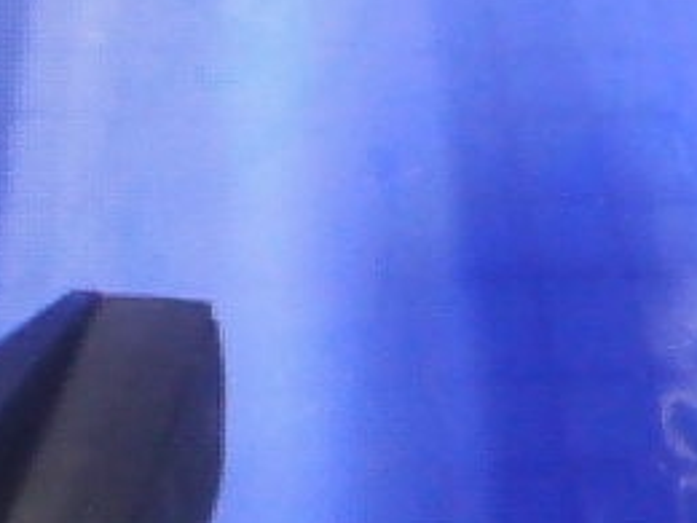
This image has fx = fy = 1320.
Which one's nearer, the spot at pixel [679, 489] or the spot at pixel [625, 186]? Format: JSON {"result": "spot at pixel [679, 489]"}
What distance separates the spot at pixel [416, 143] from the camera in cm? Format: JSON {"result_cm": 42}
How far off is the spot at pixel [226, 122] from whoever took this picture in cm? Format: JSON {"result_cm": 42}
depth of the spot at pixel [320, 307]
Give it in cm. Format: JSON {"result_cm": 38}
